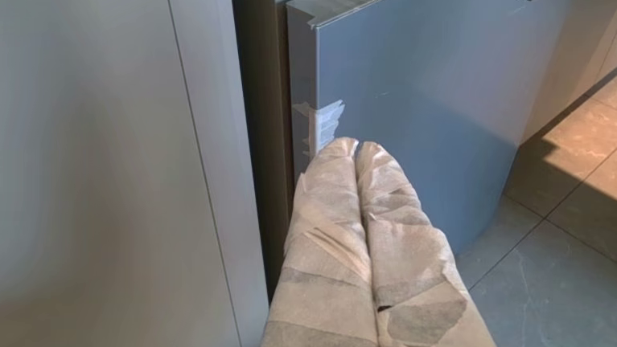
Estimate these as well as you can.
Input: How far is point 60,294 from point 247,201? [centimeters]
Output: 25.5 cm
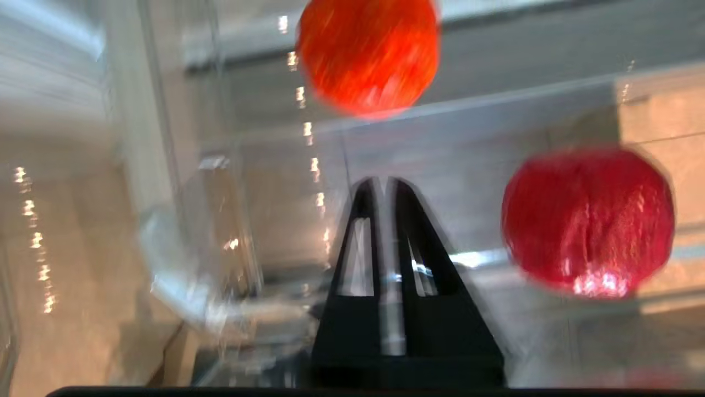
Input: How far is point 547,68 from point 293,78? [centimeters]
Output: 21.5 cm
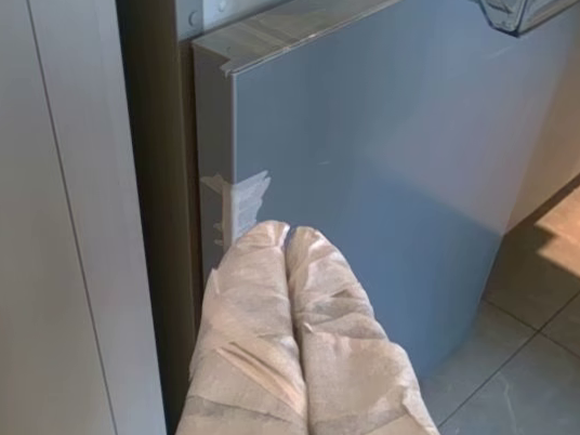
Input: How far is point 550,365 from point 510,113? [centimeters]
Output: 59.3 cm
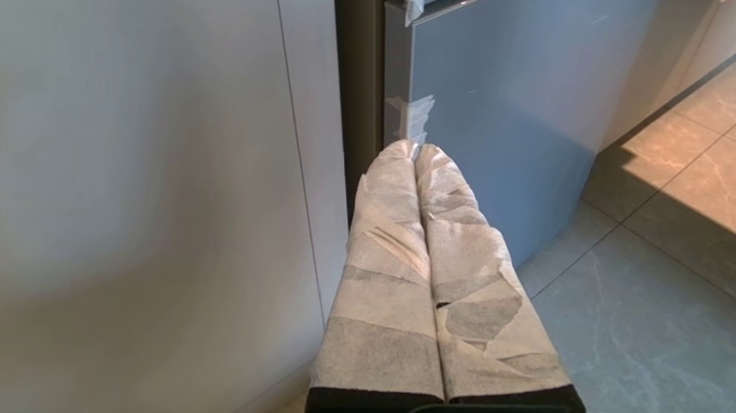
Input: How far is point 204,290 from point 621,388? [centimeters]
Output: 87.1 cm
